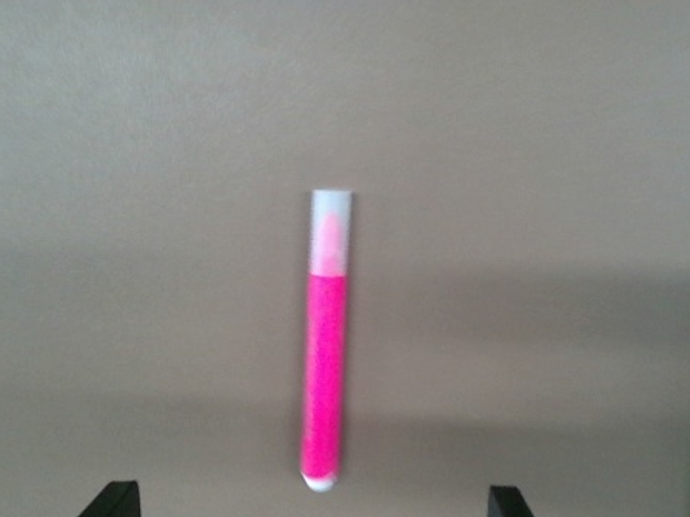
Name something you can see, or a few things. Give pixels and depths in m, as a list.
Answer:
- magenta pen (327, 359): 0.257 m

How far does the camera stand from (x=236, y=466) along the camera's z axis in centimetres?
27.4

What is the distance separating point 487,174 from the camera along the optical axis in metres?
0.247

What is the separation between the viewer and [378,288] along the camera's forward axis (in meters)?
0.257

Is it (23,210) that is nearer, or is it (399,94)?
(399,94)

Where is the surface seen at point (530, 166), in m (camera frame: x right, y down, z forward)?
(0.076, -0.038, 0.245)

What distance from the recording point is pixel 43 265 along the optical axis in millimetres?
270

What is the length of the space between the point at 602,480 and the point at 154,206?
23.2cm

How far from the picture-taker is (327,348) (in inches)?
10.07

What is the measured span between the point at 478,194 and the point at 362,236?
0.051 meters

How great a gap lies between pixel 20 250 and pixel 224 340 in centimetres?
10.0

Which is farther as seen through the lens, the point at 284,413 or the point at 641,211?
the point at 284,413

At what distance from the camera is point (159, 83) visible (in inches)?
10.05

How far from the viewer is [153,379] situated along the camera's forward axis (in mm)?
272

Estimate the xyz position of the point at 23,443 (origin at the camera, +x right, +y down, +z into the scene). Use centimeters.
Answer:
(-15.3, 8.9, 28.3)

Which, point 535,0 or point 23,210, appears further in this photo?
point 23,210

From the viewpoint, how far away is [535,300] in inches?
9.89

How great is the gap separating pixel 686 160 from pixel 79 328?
0.890 feet
